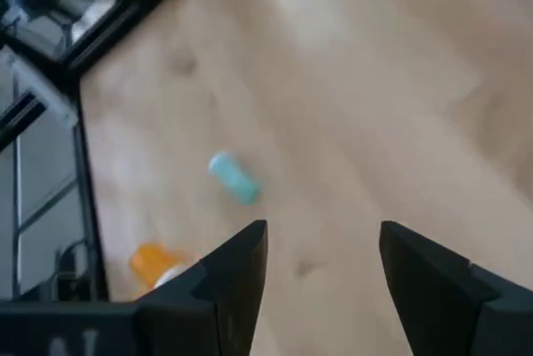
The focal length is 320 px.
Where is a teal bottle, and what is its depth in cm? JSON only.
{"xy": [234, 178], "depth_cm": 34.7}
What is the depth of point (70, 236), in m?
0.45
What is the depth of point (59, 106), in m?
0.54
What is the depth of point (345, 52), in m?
0.35
